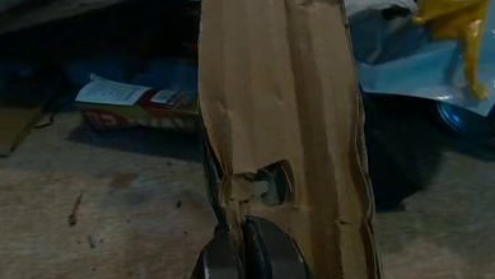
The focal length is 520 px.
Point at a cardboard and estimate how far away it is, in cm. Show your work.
Pixel: (280, 98)
Edge pixels: (220, 187), (366, 164)
Size in the image = sqrt((366 - 220)^2 + (187 - 164)^2) = 148 px
Actual size ≈ 3.7 cm
Depth = focal length * actual size / size in the image = 520 * 3.7 / 148 = 13.0 cm
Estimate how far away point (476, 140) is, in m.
0.257
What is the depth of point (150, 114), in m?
0.279
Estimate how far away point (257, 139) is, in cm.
13.1
